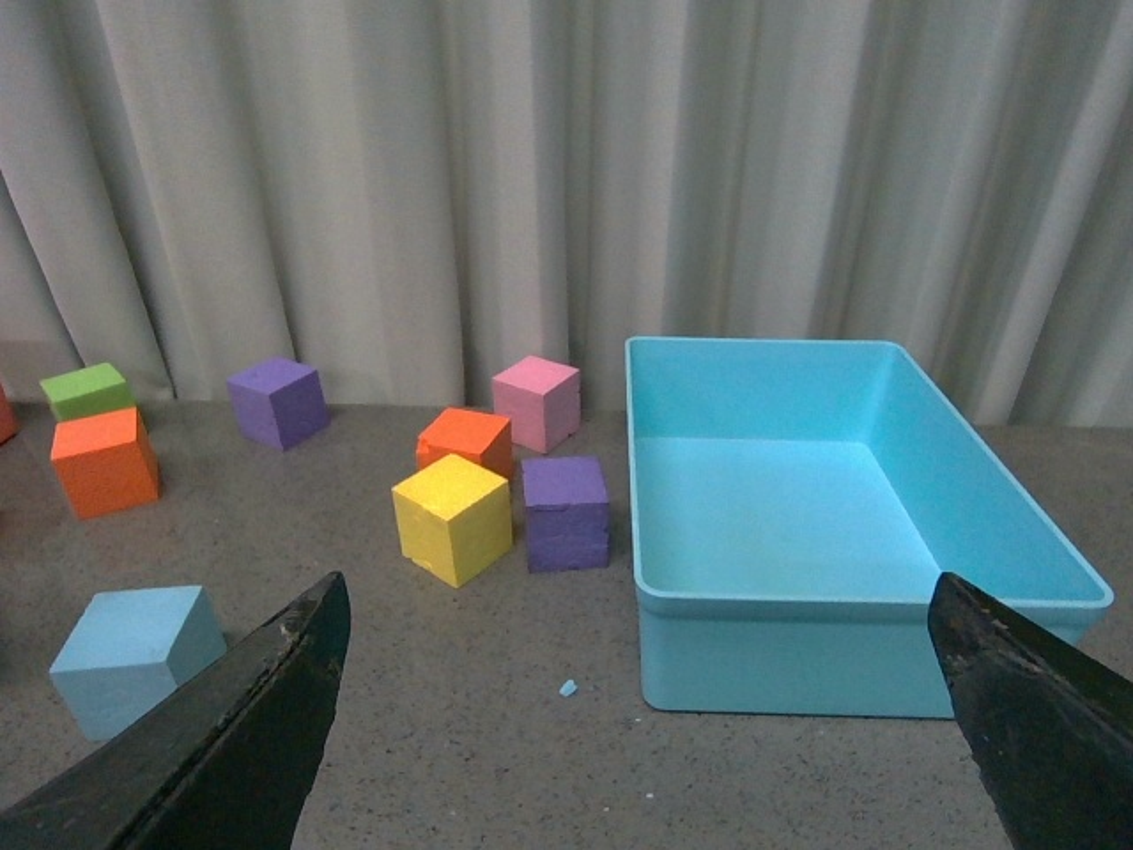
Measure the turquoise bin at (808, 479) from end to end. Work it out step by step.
True size ≈ 27.6 cm
Opposite edges: (632, 527), (1057, 527)
Size in the image = 1057 − 632 = 425 px
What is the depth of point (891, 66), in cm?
59.8
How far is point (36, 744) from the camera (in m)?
0.393
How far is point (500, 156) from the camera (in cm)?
61.9
